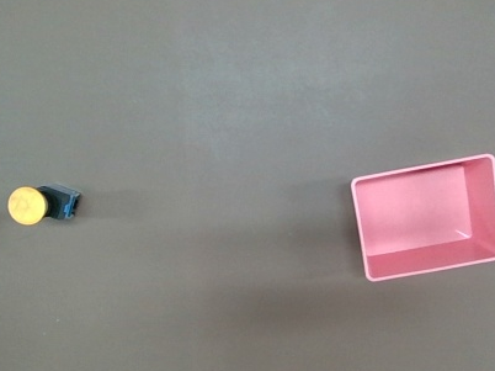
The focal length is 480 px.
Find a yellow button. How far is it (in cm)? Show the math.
Position in the image: (26, 202)
Edge pixels: (13, 192), (40, 219)
Apparent size = sqrt((40 - 13)^2 + (219 - 192)^2) = 38 px
Real size: about 3.8 cm
Depth = focal length * real size / apparent size = 480 * 3.8 / 38 = 48.0 cm
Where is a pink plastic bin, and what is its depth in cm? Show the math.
Position in the image: (429, 217)
Edge pixels: (422, 166), (439, 269)
Apparent size = sqrt((439 - 422)^2 + (269 - 166)^2) = 104 px
Real size: about 11.8 cm
Depth = focal length * real size / apparent size = 480 * 11.8 / 104 = 54.5 cm
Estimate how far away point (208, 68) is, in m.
0.53
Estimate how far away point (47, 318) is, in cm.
58.0
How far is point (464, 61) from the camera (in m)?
0.52
